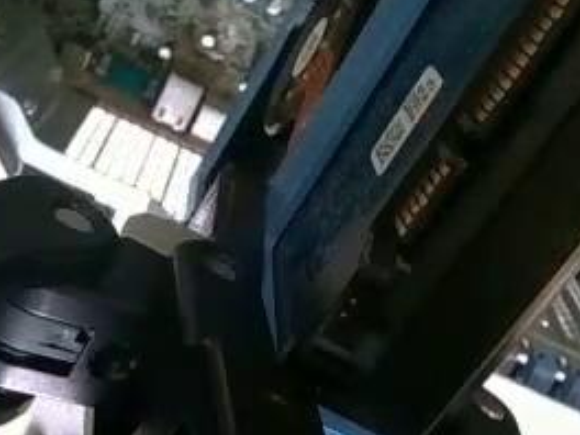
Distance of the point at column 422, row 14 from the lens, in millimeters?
The camera is 126 mm from the point at column 422, row 14.

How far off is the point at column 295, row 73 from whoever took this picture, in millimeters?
182 mm.

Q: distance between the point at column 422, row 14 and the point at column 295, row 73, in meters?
Straight line: 0.059 m.

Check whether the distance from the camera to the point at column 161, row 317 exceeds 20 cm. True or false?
False

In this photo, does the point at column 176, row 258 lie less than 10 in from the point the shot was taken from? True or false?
True

